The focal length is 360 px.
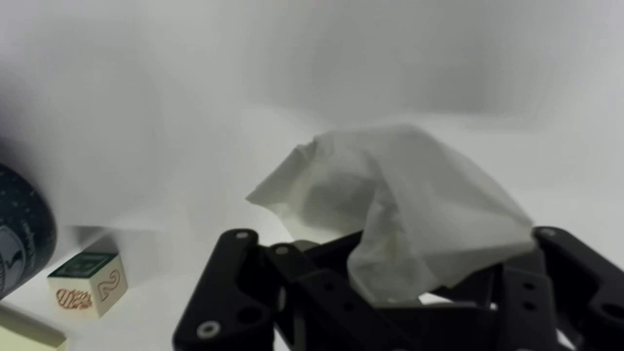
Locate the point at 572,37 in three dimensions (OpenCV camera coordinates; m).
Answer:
(0.123, -0.067, 0.171)

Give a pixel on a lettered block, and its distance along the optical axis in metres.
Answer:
(88,285), 0.223 metres

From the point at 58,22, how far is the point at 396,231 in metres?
0.211

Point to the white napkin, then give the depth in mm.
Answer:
(428, 180), 135 mm

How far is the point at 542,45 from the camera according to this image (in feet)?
0.569

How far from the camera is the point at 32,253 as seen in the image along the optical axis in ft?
0.759

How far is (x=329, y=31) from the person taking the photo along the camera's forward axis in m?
0.183

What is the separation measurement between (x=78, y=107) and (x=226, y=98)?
0.303ft

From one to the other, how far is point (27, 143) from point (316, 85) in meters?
0.189

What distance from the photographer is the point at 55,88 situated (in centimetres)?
21.2

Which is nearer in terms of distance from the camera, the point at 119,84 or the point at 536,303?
the point at 536,303

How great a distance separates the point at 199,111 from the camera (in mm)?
207

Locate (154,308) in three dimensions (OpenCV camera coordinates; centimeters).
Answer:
(-11.7, 9.5, 26.1)

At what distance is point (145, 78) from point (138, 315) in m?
0.174

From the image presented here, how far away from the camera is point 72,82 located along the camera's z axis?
0.686 feet

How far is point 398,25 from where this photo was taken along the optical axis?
178mm

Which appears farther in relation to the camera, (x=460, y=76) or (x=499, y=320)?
(x=460, y=76)

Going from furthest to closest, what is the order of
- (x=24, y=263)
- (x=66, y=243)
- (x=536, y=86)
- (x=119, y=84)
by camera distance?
1. (x=66, y=243)
2. (x=24, y=263)
3. (x=119, y=84)
4. (x=536, y=86)

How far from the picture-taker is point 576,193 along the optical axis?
19.6 centimetres
